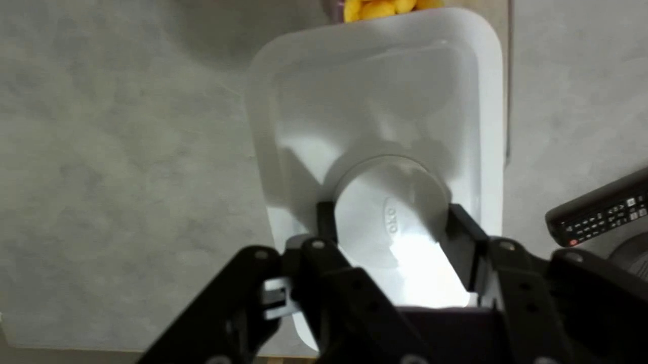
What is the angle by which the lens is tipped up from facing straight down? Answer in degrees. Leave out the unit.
29
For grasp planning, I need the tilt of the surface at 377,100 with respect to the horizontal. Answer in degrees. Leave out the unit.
8
